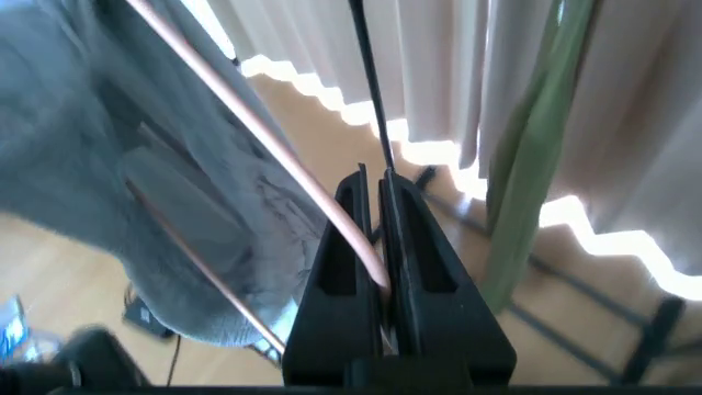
Estimate how far from the lens point (557, 349) is. In cm, please. Just the number. -> 86.9
What's the camera's distance to point (119, 301) (cm)? Just the number. -> 133.0
Of point (305, 146) and point (606, 105), which has the smaller depth? -> point (606, 105)
camera to point (350, 138) distance pls
In cm, please. Just the number. -> 132.7
Point (606, 111) — depth (cm)? Just the number. -> 66.1
What depth does the camera see point (547, 342) at (cm)? Just the number. -> 88.1
distance from point (119, 301) to point (305, 146) (cm)? Just the number. -> 90.5
Point (606, 111) to point (557, 349), how far (cm)? Just the number. -> 57.2
